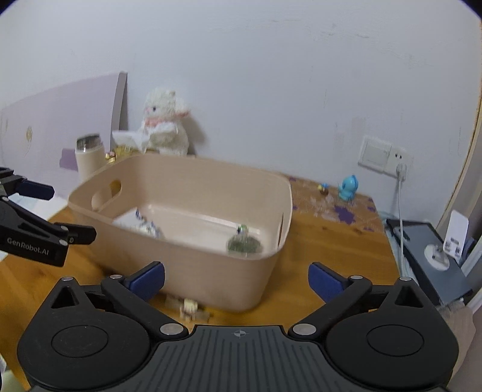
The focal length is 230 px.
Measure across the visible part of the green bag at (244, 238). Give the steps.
True size ≈ 4.8 cm
Opposite edges: (231, 237), (259, 241)
Size in the image = √((259 − 231)² + (241 − 237)²) = 28 px
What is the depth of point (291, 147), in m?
0.616
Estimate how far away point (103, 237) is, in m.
0.236
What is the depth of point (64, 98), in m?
0.658
